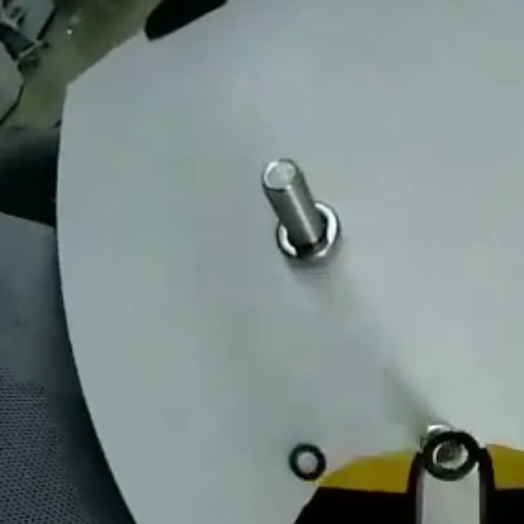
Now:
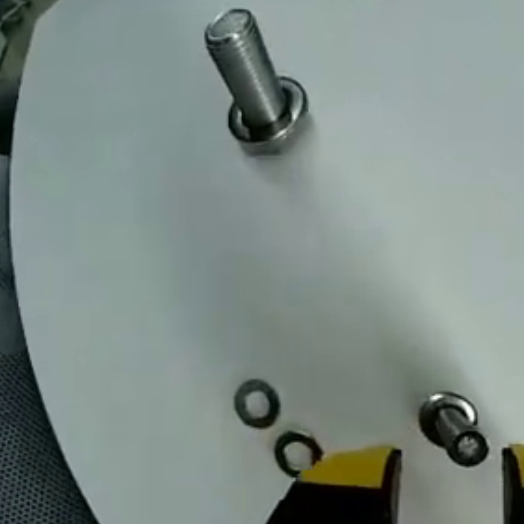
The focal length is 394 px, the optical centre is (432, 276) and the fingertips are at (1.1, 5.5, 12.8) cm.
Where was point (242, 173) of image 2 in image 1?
[287, 280]
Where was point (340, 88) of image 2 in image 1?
[361, 186]
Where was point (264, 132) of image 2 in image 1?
[306, 250]
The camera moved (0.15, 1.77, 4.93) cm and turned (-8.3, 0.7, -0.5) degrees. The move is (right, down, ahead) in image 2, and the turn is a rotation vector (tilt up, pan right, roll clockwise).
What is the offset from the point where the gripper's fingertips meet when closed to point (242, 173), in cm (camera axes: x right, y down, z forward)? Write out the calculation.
Match in image 1: (287, 280)
Lens distortion: too large to triangulate
Estimated depth: about 15.8 cm
Right of the camera: about -8.6 cm
Down from the camera: about -4.6 cm
From the fingertips = (right, down, depth) - fingertips = (-8.6, -4.6, 15.8) - (1.1, 5.5, 12.8) = (-9.7, -10.1, 3.0) cm
If I closed now, would that point be between the fingertips? no
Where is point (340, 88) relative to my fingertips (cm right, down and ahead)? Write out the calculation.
Match in image 1: (361, 186)
Lens distortion: too large to triangulate
Estimated depth: about 17.2 cm
Right of the camera: about -4.5 cm
Down from the camera: about -9.2 cm
From the fingertips = (right, down, depth) - fingertips = (-4.5, -9.2, 17.2) - (1.1, 5.5, 12.8) = (-5.6, -14.7, 4.4) cm
If I closed now, would that point be between the fingertips? no
